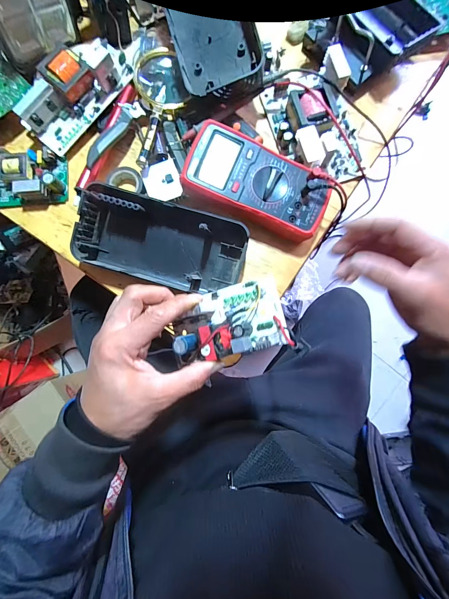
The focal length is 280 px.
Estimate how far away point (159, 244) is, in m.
0.332
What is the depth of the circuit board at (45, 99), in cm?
38.2
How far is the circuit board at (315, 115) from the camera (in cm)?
38.0
